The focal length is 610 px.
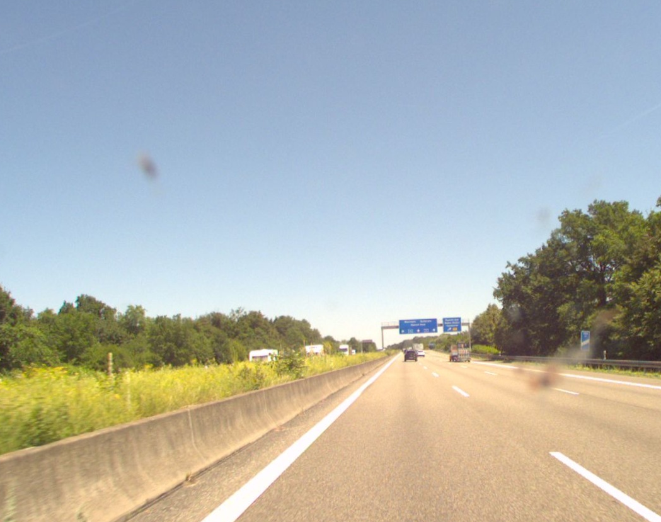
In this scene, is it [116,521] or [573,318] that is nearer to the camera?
[116,521]

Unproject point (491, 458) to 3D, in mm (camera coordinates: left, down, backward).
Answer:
(-2302, 2742, -8154)

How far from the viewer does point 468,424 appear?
40.0 ft

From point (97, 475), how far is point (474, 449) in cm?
554

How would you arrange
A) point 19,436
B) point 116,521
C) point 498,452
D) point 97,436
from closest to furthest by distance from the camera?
1. point 19,436
2. point 116,521
3. point 97,436
4. point 498,452

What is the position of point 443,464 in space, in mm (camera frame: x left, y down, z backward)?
(-1553, 2710, -7851)

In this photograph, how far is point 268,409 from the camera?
1258 centimetres

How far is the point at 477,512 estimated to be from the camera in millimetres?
5360

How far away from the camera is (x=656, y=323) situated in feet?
140

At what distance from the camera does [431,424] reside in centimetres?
1221

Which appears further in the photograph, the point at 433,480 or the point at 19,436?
the point at 433,480

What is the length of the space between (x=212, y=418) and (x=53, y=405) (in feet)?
11.0

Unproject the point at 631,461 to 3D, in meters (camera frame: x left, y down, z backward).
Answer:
(-4.05, 2.63, -7.54)

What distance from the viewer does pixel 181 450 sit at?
762cm

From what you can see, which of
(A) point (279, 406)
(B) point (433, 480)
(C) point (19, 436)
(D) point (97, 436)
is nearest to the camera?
(C) point (19, 436)

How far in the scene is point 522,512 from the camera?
17.4 ft

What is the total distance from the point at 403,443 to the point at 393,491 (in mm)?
3521

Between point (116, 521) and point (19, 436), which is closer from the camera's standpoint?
point (19, 436)

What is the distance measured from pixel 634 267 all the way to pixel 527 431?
156ft

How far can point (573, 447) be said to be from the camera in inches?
344

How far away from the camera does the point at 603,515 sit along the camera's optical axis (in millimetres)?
5011

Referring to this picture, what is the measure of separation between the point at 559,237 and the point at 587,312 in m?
13.5

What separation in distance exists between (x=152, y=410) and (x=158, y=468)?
2.69ft
